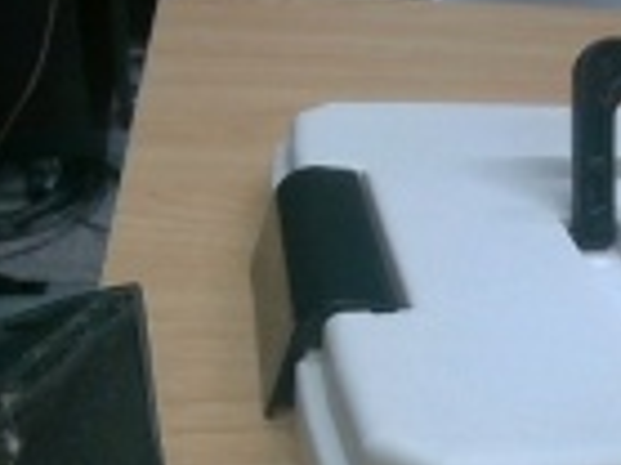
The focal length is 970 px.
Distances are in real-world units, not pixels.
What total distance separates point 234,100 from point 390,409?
0.774 feet

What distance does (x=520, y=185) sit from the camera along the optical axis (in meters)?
0.25

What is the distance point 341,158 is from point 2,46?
1.45m

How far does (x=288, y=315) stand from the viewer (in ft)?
0.69

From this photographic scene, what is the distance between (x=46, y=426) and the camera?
7.9 cm

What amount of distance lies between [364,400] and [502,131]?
0.14 metres

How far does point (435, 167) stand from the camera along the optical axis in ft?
0.86

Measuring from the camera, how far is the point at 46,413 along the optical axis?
3.11 inches

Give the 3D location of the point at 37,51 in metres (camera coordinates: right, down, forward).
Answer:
(-0.395, -0.270, 1.618)

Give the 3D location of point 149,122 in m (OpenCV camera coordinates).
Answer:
(-0.053, -0.038, 0.364)

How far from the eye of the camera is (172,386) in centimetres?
22.2

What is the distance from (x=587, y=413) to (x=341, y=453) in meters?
0.04

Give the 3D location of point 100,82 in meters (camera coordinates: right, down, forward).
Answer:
(-0.329, -0.243, 1.732)

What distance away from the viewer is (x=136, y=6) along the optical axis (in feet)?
5.77

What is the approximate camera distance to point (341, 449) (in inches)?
6.82

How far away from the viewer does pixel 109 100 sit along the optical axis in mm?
1757
